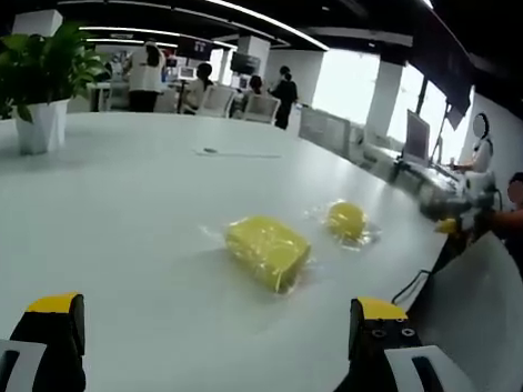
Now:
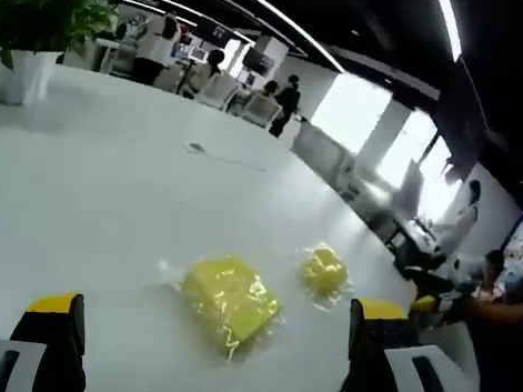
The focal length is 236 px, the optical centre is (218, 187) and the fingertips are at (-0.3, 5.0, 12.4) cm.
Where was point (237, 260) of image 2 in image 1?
[263, 218]
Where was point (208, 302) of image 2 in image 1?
[245, 248]
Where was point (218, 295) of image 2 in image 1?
[253, 242]
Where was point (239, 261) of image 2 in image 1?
[265, 218]
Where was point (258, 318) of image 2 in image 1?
[293, 255]
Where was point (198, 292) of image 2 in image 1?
[236, 243]
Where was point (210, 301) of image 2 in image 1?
[247, 247]
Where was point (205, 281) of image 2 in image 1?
[241, 235]
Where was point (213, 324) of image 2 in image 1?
[254, 264]
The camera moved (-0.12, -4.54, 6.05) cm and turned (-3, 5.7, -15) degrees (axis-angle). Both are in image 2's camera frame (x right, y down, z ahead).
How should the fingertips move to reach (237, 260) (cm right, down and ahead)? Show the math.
In image 1: (263, 218)
Lens distortion: small
With the camera's turn undone = (263, 218) rotated by (3, -5.7, 15) degrees = (231, 213)
Shift in y = 213 − 260 = -47 px
Pixels from centre = 213 − 187 = 26 px
Depth = (focal length × move down − pixels from centre × move ahead) / shift = (236 × (-4.54) − 26 × 6.05) / (-47) = (-1071.44 − 157.3) / (-47) = -1228.74 / (-47) = 26.1 cm
Right of the camera ≈ 2.1 cm
Down from the camera ≈ 8.4 cm
From the fingertips = (right, down, depth) − fingertips = (2.1, 8.4, 26.1) − (-0.3, 5.0, 12.4) = (2.4, 3.4, 13.7) cm
Between the fingers? no
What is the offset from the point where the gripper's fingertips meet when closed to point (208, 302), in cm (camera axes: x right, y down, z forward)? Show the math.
In image 1: (245, 248)
Lens distortion: too large to triangulate
Estimated depth ≈ 20.3 cm
Right of the camera ≈ -1.0 cm
Down from the camera ≈ 10.8 cm
From the fingertips = (right, down, depth) − fingertips = (-1.0, 10.8, 20.3) − (-0.3, 5.0, 12.4) = (-0.7, 5.8, 7.9) cm
Between the fingers? no
